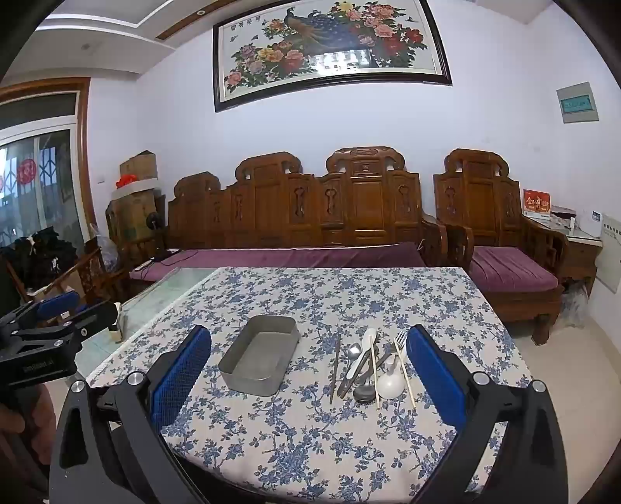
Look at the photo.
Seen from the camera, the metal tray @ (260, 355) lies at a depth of 0.52 m.
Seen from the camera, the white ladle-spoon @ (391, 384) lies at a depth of 0.38 m.
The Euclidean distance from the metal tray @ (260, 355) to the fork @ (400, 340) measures 0.33 m.
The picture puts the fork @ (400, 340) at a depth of 0.52 m.
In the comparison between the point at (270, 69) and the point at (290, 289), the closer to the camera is the point at (290, 289).
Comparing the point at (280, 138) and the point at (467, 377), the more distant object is the point at (280, 138).
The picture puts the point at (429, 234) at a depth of 1.11 m.
